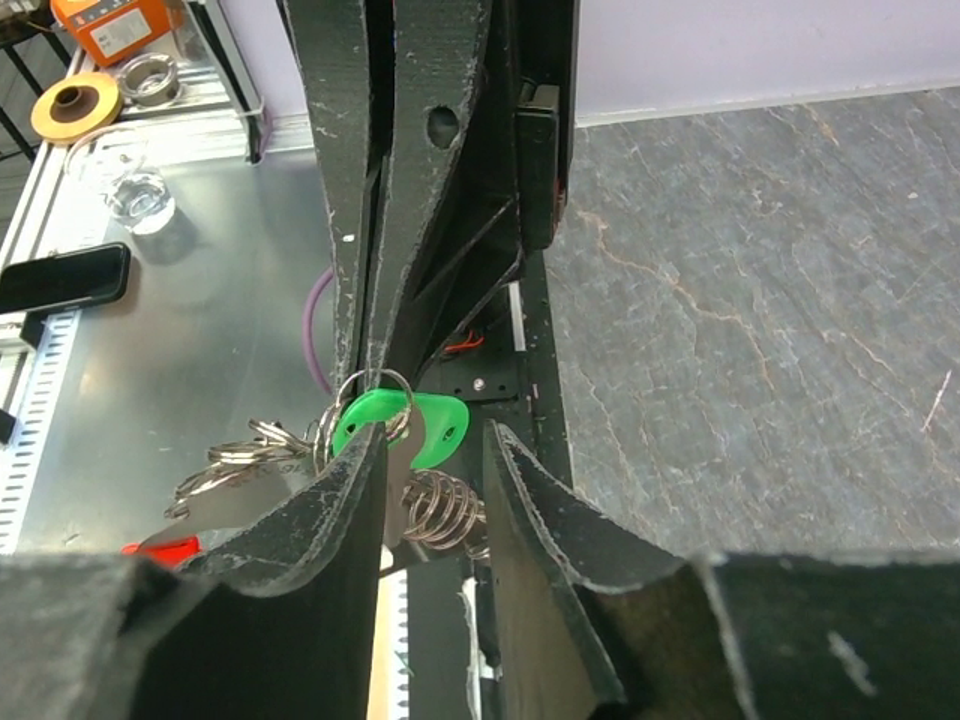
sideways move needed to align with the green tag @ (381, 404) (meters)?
0.013 m to the left or so.
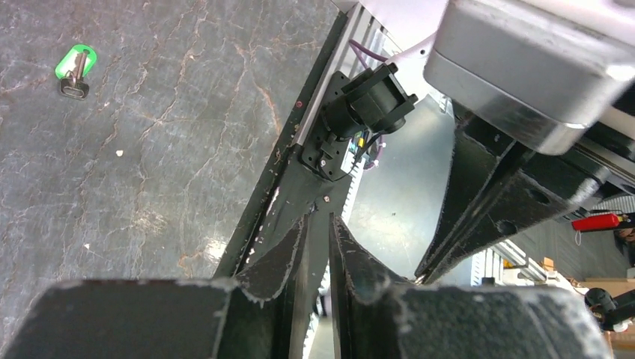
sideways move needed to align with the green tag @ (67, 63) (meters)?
0.259 m to the left or so.
